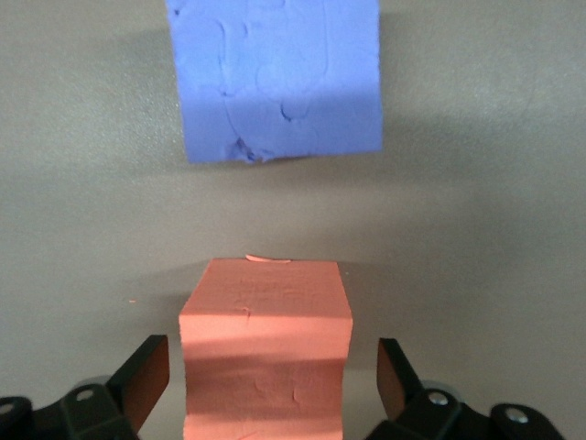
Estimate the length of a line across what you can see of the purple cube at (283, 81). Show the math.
Actual size ≈ 5.9 cm
Edges: (177, 81), (380, 81)
Apparent size = 380 - 177 = 203 px
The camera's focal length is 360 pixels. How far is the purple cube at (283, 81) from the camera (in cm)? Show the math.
Depth = focal length · actual size / apparent size = 360 · 5.9 / 203 = 10.5 cm
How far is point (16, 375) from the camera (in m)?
0.19
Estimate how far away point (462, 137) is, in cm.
16.7
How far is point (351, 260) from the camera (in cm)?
18.0
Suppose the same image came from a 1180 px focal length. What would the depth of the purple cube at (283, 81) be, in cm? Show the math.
Depth = focal length · actual size / apparent size = 1180 · 5.9 / 203 = 34.3 cm
